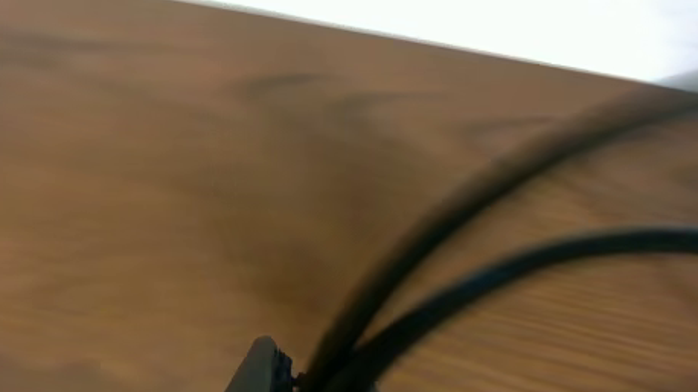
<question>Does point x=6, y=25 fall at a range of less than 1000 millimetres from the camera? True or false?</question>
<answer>True</answer>
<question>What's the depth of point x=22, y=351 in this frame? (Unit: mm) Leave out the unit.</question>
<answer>302</answer>
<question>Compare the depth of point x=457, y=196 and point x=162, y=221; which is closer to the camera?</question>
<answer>point x=162, y=221</answer>
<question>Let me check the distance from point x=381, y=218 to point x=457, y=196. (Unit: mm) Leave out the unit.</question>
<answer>69</answer>
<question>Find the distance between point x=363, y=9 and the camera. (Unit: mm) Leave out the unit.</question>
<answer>466</answer>
